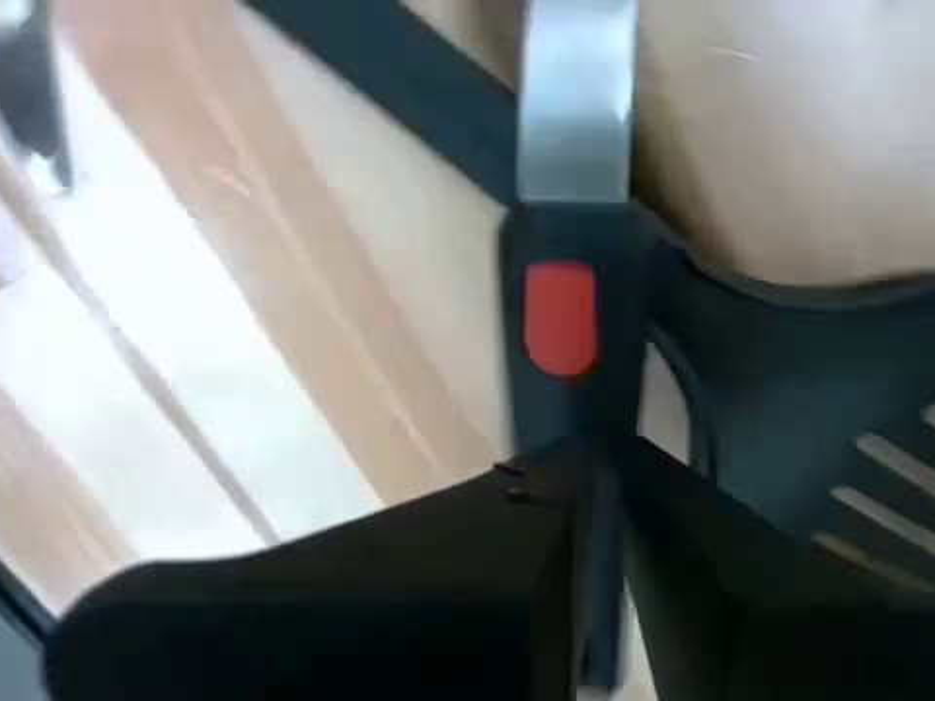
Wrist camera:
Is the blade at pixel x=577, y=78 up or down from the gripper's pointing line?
Shift up.
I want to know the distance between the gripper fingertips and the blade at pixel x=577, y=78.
0.07 m away.
